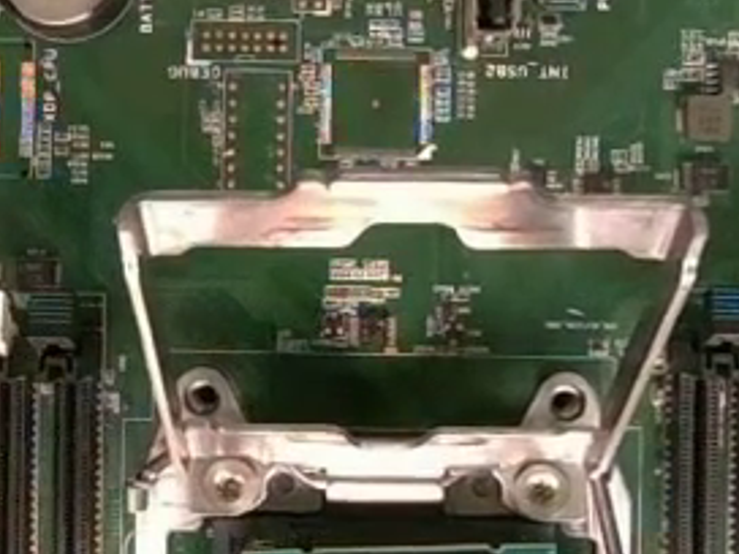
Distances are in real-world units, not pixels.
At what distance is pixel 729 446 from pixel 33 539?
107mm

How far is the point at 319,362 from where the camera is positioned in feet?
0.55

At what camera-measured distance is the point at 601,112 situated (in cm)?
16.7

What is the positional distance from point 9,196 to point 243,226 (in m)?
0.04

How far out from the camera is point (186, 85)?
0.542 ft

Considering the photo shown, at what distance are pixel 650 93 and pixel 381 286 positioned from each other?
0.05 meters

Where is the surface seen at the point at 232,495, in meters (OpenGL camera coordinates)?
(-0.021, -0.032, -0.160)

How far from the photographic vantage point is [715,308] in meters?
0.15

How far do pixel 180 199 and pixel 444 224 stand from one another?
0.04 metres

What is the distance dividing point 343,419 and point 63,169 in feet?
0.19

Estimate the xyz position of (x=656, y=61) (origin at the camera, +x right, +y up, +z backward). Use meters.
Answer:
(0.044, 0.034, -0.167)

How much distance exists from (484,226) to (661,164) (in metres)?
0.03

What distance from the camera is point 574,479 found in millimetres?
161

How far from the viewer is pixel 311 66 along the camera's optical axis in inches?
6.53

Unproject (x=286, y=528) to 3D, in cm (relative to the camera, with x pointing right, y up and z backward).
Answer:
(-1.2, -3.7, -15.8)

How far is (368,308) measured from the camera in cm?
16.7

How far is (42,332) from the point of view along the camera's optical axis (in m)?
0.15

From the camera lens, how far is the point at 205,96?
0.17m
